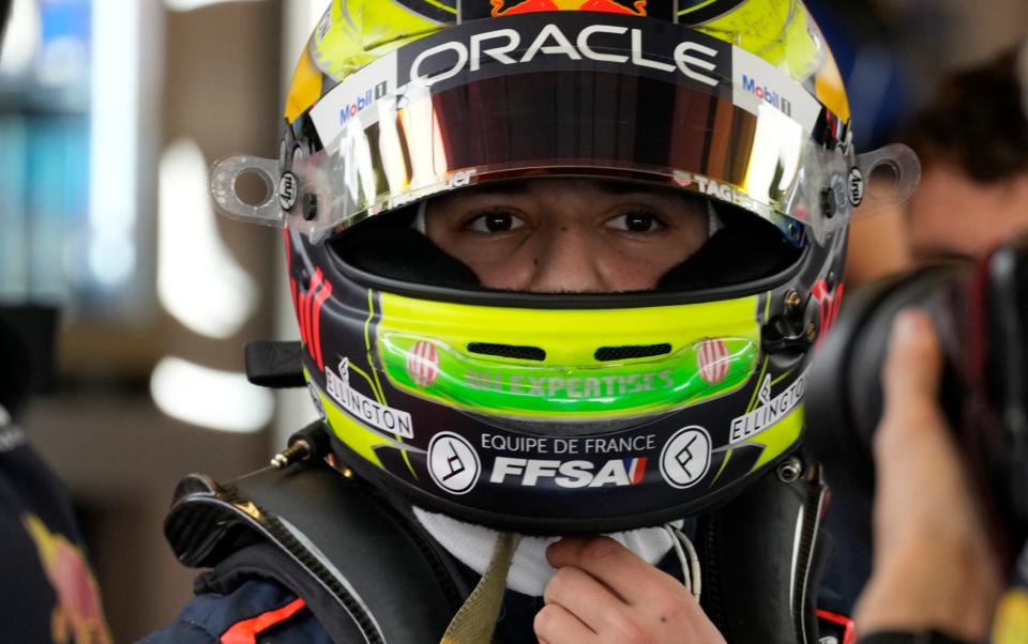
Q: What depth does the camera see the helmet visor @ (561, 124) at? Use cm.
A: 97 cm.
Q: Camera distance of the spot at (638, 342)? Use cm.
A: 95 cm.
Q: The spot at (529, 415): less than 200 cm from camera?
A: Yep.
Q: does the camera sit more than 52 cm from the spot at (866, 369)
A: Yep.
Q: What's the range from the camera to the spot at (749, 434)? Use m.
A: 0.99 m.
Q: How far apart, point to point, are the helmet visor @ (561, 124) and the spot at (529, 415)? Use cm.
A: 13 cm.
